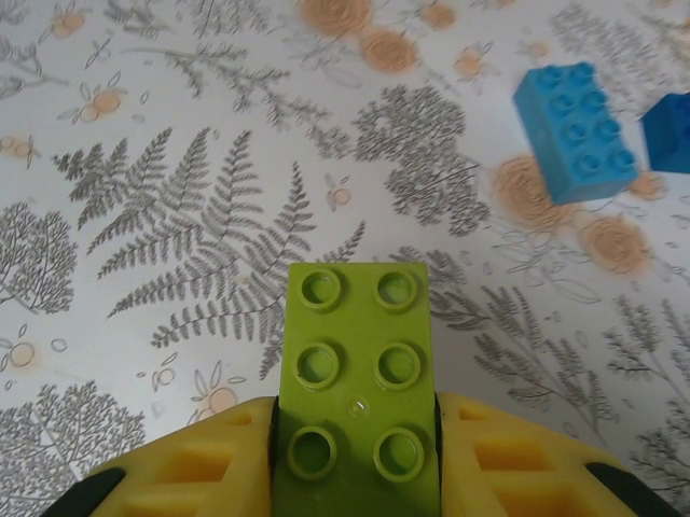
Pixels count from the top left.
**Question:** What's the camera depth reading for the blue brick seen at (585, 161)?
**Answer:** 18.1cm

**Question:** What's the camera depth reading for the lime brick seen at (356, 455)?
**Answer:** 8.2cm

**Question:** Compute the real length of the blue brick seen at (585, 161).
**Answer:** 6.6cm

